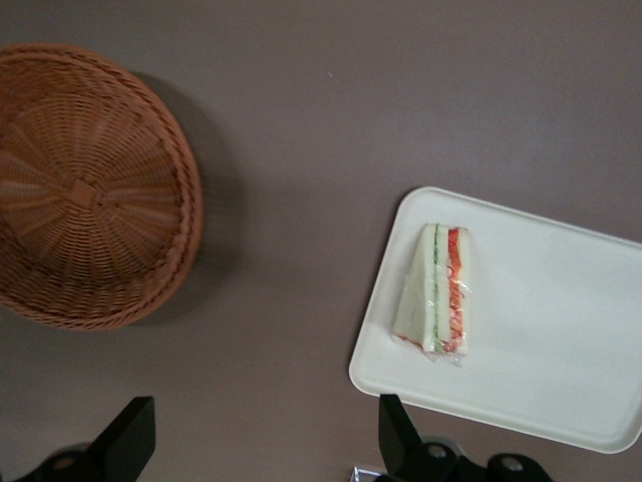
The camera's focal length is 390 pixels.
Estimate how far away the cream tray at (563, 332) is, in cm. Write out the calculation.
Actual span ≈ 26.9 cm
Edges: (489, 423), (540, 217)
Span in the image = √((540 − 489)² + (423 − 217)²) = 212 px
Distance = focal length × actual span / span in the image = 390 × 26.9 / 212 = 49.5 cm
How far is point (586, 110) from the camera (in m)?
0.411
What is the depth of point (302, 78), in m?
0.414
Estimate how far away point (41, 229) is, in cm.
44.4
